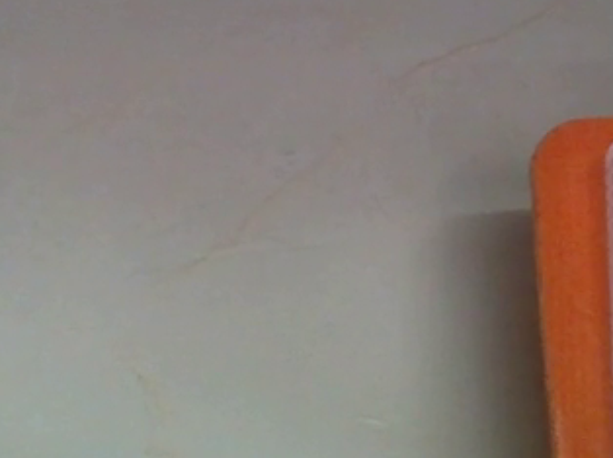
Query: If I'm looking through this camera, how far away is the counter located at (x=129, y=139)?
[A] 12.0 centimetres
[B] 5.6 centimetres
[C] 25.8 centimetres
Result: A
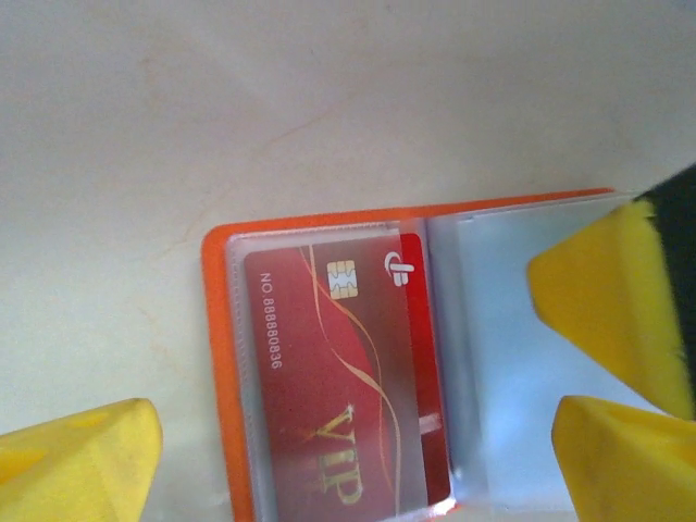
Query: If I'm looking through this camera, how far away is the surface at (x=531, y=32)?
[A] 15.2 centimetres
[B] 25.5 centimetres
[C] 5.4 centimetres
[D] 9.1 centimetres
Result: A
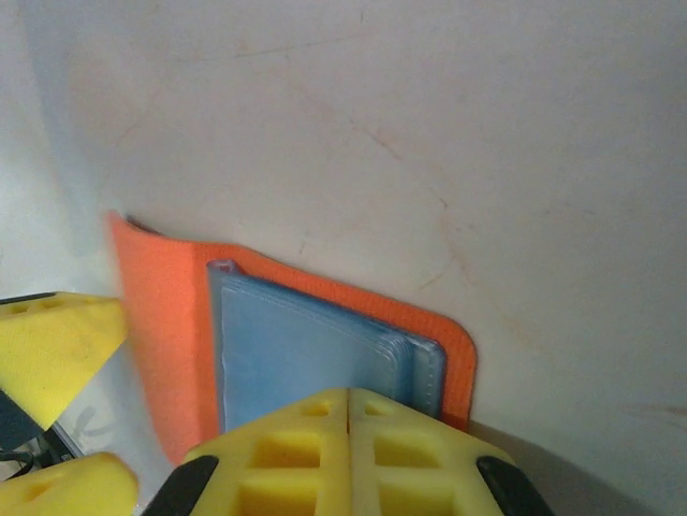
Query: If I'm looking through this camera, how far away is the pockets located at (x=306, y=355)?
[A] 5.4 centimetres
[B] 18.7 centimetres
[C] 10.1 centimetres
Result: C
